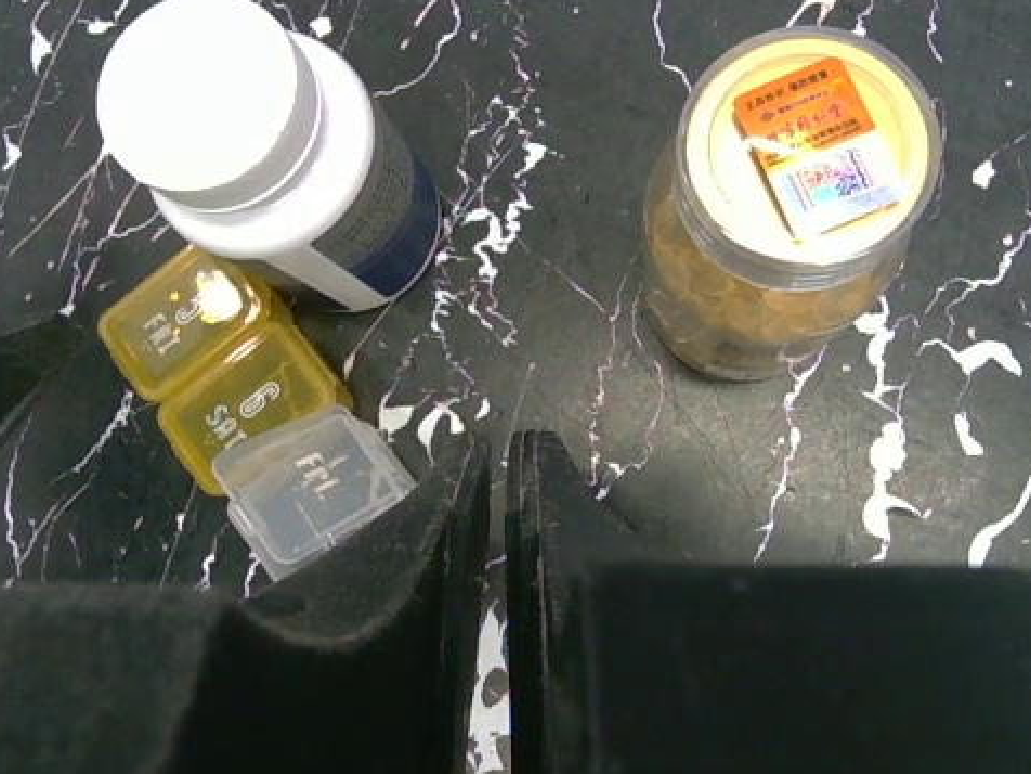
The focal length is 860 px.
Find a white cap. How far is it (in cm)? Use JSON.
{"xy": [209, 102], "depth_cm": 15.2}
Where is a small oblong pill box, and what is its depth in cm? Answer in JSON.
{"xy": [310, 482], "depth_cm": 19.7}
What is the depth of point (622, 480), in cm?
21.9
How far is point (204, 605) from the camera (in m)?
0.04
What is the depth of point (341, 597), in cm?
7.4
